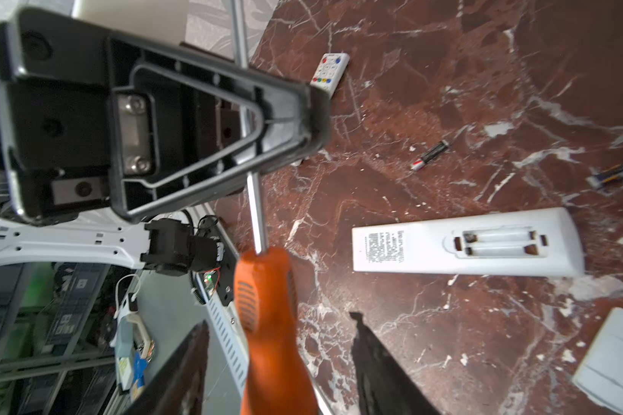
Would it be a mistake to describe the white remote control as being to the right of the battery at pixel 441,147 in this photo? yes
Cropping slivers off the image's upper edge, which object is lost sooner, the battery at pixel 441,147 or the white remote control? the white remote control
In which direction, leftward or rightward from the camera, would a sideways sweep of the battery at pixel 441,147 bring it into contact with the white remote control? leftward
